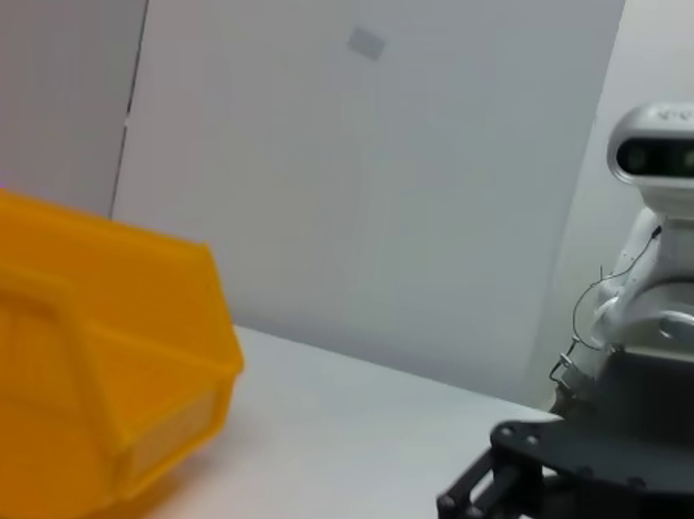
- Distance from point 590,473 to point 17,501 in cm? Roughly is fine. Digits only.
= 26
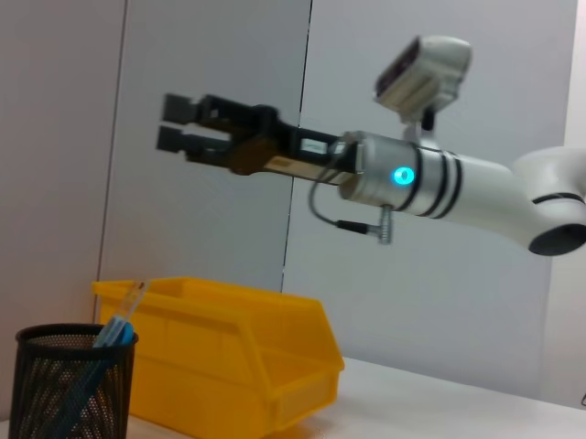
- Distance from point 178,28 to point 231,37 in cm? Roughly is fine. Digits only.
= 11
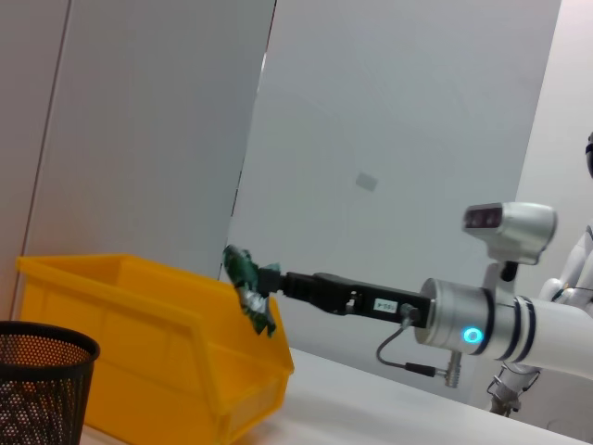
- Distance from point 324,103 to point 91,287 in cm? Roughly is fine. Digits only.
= 50
